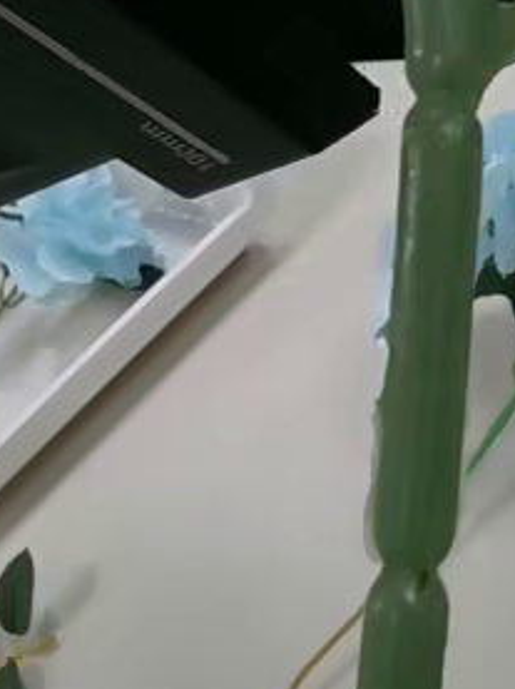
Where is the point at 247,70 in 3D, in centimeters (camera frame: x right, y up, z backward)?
(-0.1, 3.1, -11.4)

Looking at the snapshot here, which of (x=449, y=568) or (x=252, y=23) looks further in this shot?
(x=449, y=568)

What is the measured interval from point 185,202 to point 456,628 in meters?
0.48

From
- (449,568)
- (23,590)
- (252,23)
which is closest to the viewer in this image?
(252,23)

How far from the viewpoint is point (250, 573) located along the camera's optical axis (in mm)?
456

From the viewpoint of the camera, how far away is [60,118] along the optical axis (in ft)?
0.39

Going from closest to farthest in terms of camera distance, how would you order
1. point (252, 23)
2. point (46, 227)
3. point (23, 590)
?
point (252, 23), point (23, 590), point (46, 227)

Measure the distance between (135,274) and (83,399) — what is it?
120 millimetres

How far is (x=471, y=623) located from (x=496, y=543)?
0.119ft

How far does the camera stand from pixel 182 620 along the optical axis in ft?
1.51

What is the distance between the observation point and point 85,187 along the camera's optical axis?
2.338 feet

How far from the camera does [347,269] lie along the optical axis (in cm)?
60.7

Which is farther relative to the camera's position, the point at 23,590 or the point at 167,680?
the point at 23,590

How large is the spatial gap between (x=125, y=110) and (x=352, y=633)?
315mm

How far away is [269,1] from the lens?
113 mm

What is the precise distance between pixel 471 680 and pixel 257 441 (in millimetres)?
214

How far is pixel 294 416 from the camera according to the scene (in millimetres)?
526

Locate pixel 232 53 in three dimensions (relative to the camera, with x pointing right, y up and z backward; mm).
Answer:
(-3, 33, -112)

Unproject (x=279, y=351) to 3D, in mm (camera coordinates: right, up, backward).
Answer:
(14, -5, -582)

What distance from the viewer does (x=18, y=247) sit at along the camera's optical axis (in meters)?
0.68

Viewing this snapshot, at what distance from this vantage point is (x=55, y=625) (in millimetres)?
516

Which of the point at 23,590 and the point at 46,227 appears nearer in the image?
the point at 23,590

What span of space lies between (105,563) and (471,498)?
21.8 cm
